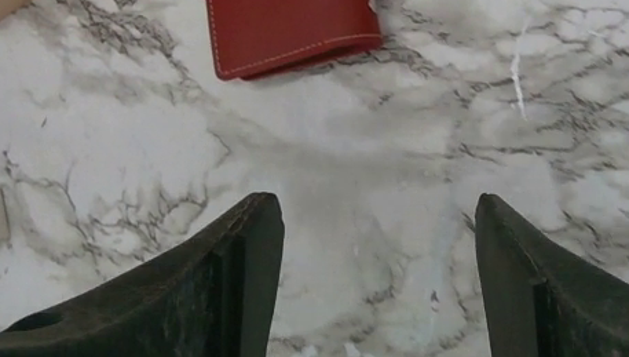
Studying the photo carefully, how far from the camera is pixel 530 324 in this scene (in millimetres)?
81

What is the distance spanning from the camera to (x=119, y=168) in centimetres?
32.8

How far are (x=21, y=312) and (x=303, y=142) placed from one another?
0.206m

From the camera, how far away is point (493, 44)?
22.8 cm

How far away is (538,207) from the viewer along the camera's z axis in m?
0.223

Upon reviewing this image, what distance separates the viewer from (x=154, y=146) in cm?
31.5

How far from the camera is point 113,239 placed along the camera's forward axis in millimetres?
332

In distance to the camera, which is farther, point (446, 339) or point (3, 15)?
point (3, 15)

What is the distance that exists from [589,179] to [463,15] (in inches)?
3.23

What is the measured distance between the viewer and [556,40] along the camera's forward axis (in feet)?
0.710

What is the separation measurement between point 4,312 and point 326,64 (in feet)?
0.809

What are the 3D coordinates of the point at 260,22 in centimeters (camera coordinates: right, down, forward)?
(-2.2, -6.7, 25.7)

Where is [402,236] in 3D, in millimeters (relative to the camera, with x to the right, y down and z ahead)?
(38, 24, 252)

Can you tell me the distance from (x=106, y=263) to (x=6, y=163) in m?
0.094

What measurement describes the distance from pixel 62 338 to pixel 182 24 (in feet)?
0.845

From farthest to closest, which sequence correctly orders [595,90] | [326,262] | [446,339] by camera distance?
[326,262], [446,339], [595,90]

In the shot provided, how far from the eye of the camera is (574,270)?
90 mm

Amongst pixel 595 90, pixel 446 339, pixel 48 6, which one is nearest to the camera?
pixel 595 90

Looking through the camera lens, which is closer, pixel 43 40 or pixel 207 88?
pixel 207 88

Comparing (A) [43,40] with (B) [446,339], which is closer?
(B) [446,339]

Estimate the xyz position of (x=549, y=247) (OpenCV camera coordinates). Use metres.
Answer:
(0.041, 0.012, 0.101)

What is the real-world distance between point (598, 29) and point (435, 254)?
109 mm

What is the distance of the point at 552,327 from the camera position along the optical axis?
0.071 metres
